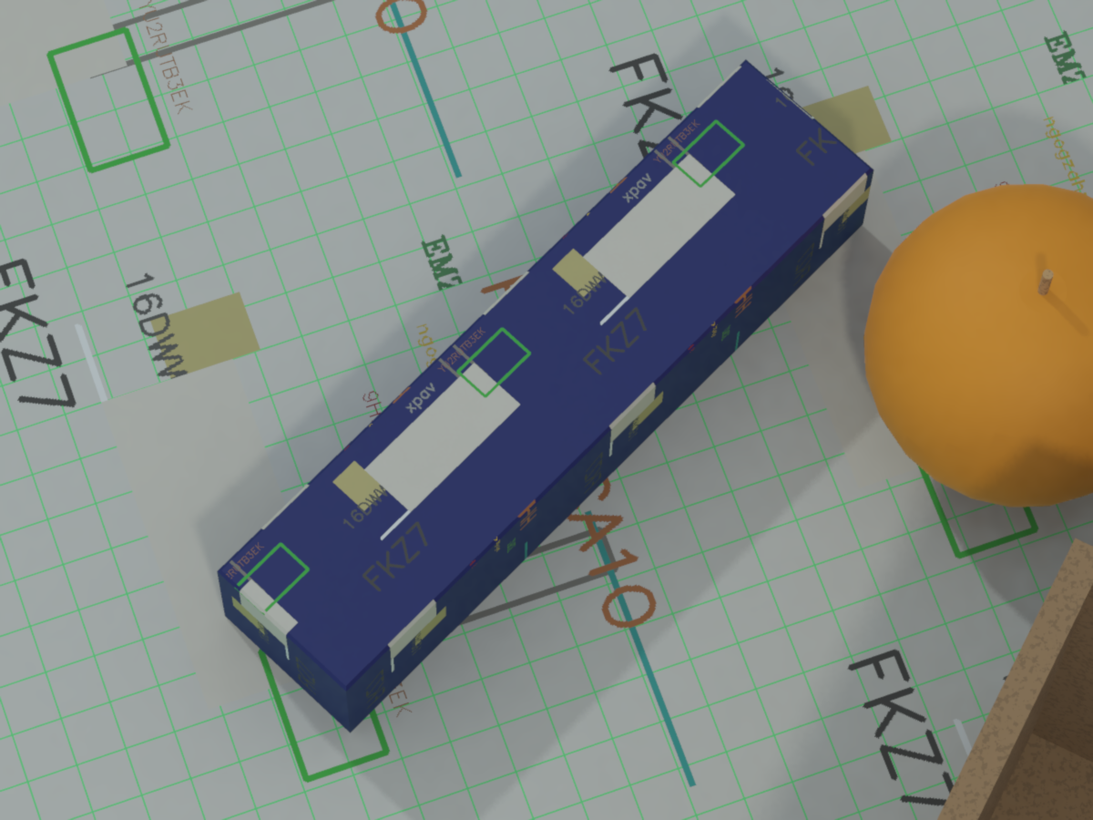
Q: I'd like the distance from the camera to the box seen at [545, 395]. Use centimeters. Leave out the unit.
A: 109
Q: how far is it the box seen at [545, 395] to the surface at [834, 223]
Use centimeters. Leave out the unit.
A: 9
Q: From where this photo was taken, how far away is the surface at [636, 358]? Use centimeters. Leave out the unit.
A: 109
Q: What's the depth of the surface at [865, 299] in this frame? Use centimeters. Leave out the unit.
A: 114
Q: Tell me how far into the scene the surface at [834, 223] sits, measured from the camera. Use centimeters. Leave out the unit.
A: 112
